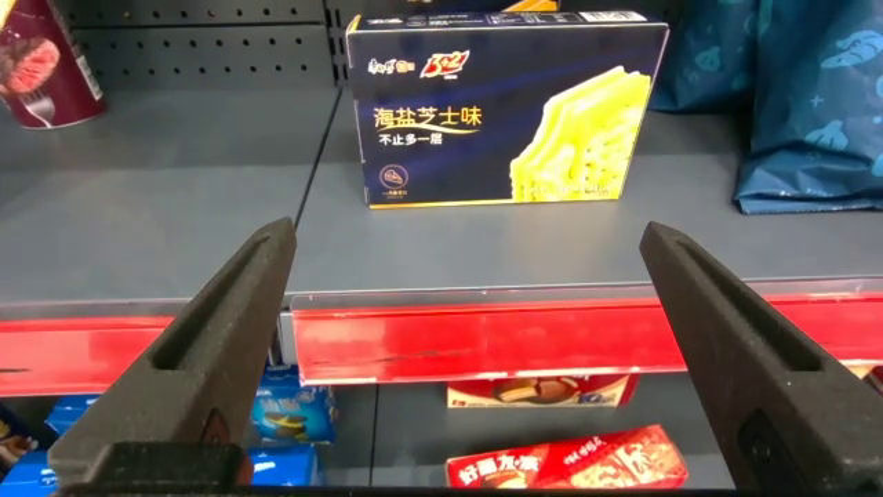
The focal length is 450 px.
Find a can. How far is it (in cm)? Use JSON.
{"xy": [50, 90], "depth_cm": 36.8}
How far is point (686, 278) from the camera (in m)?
0.103
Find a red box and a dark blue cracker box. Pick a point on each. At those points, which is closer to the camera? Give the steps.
Red box: at (629, 460), depth ≈ 47.1 cm
Dark blue cracker box: at (501, 95), depth ≈ 24.9 cm
Depths: 24.9 < 47.1
Closer to the camera: dark blue cracker box
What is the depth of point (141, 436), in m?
0.062
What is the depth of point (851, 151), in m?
0.259
